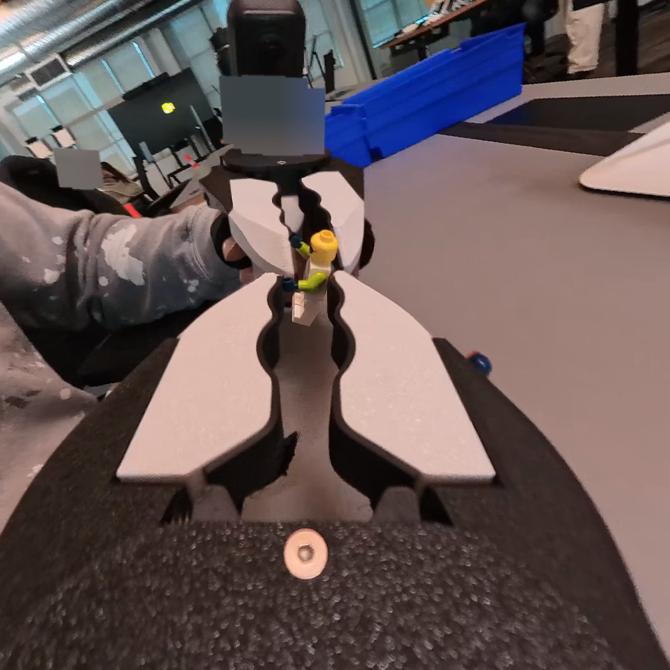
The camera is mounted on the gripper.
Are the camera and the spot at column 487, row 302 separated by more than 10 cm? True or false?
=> true
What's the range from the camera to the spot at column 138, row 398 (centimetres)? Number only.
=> 7.6
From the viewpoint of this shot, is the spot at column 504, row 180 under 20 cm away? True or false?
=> false
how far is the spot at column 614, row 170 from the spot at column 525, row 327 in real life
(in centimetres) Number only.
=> 20.8
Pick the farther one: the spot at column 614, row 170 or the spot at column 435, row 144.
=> spot at column 435, row 144
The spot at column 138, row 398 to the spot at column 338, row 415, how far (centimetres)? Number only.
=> 4.3
